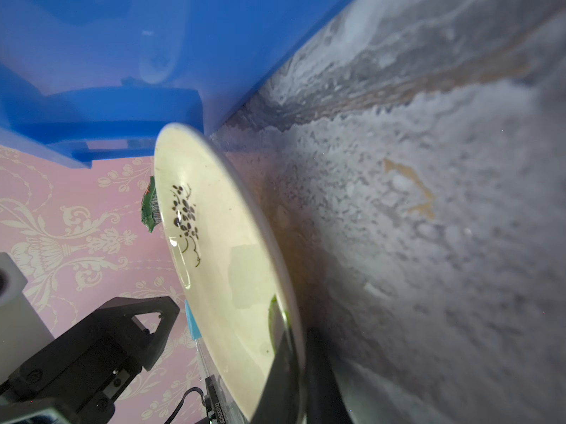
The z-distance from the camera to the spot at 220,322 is 17 centimeters.
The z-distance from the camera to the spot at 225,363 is 16 centimeters.
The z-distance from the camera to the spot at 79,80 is 7 centimeters.
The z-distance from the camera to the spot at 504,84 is 3 centimeters.
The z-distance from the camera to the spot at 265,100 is 10 centimeters.
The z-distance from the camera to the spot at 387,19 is 5 centimeters.
